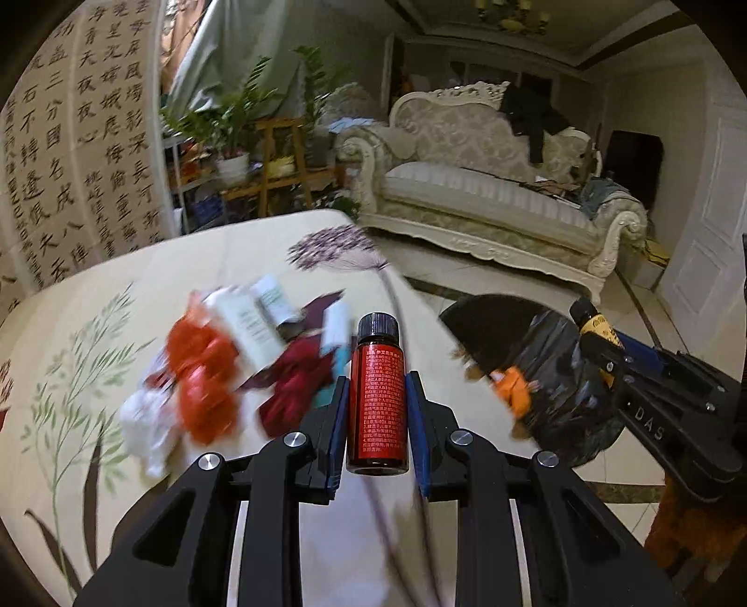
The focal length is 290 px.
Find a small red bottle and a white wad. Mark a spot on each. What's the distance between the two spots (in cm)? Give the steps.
Small red bottle: pixel (377, 402), depth ≈ 10.3 cm
White wad: pixel (143, 420), depth ≈ 11.4 cm
Gap across the image ≈ 13.6 cm
Depth gap = 11.4 − 10.3 = 1.1 cm
Distance = √(gap across the image² + depth gap²) = √(13.6² + 1.1²) = 13.6 cm
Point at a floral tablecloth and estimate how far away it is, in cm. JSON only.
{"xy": [140, 290], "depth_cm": 26.1}
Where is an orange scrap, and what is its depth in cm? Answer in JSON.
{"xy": [514, 390], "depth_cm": 30.0}
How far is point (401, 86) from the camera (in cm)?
380.5
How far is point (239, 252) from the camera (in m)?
0.33
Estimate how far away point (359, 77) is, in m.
3.02
